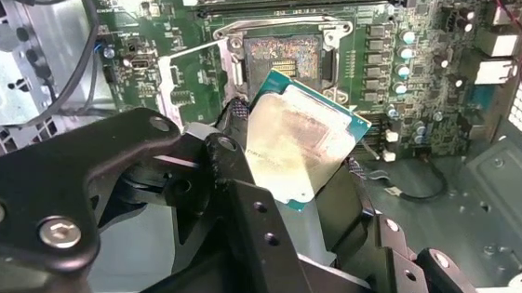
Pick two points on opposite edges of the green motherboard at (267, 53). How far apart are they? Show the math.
True size ≈ 29.7 cm
Edges: (101, 53), (512, 53)
Size in the image = 512 - 101 = 411 px
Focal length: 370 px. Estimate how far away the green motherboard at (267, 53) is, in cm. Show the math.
Depth = focal length × true size / size in the image = 370 × 29.7 / 411 = 26.7 cm
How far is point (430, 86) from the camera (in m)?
0.29
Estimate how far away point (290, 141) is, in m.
0.14
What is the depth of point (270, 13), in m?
0.26
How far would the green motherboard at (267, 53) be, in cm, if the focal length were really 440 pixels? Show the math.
Depth = focal length × true size / size in the image = 440 × 29.7 / 411 = 31.8 cm
